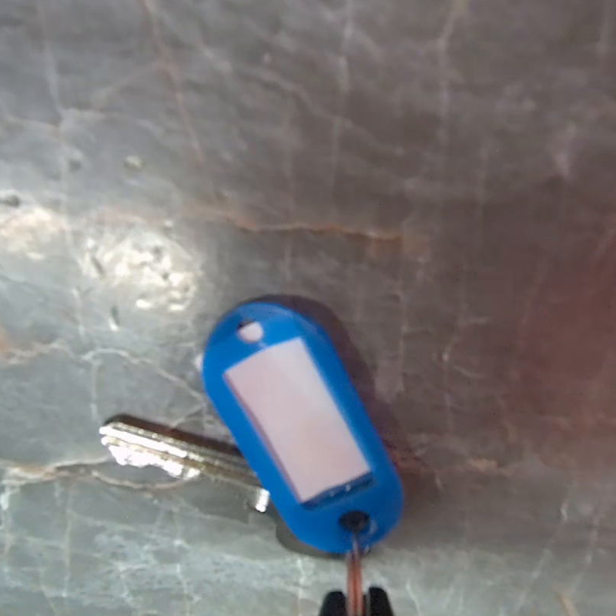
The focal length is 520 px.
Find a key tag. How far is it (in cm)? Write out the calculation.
Location: (280, 389)
Opposite edges: (234, 308), (373, 543)
Size in the image = √((373 − 234)² + (543 − 308)²) = 273 px
True size ≈ 4.8 cm
Distance from the camera = focal length × true size / size in the image = 520 × 4.8 / 273 = 9.1 cm
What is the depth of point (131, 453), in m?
0.093
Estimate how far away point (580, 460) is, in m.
0.096
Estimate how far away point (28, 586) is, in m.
0.107
